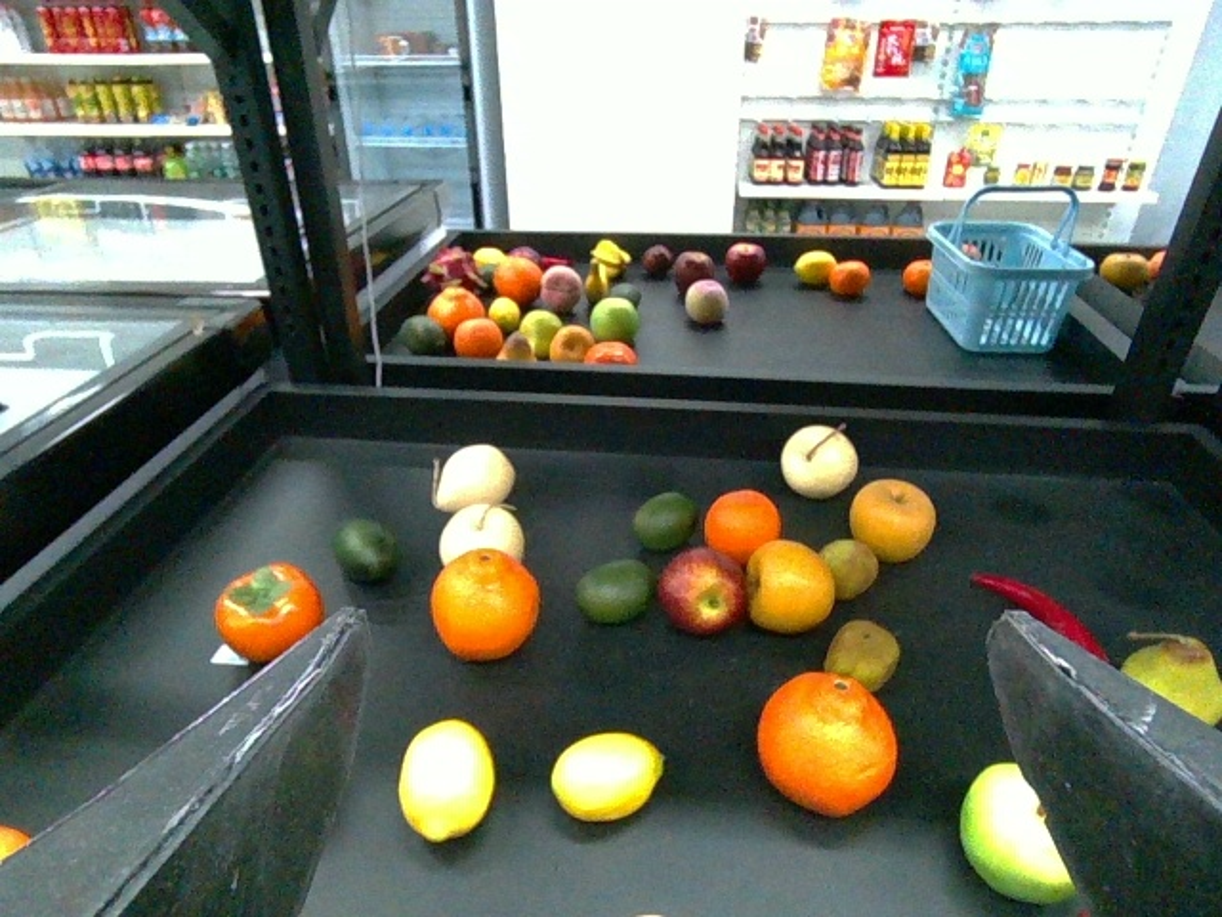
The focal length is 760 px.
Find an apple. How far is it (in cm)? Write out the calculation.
Position in the image: (701, 591)
Endpoints: (702, 547), (702, 635)
Size in pixels = 635 - 547 = 88 px
Real size ≈ 8.3 cm
Distance = focal length × real size / size in pixels = 760 × 8.3 / 88 = 71.7 cm
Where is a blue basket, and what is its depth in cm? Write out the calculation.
Position in the image: (1007, 285)
Endpoints: (931, 268), (1094, 273)
Size in pixels = √((1094 - 931)² + (273 - 268)²) = 163 px
Real size ≈ 26.9 cm
Distance = focal length × real size / size in pixels = 760 × 26.9 / 163 = 125.4 cm
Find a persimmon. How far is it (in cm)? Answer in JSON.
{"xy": [264, 608], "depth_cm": 67.0}
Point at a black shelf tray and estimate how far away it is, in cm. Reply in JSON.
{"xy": [174, 652], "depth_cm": 71.0}
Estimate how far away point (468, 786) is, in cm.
53.7
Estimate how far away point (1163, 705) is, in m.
0.08
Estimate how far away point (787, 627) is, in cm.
70.7
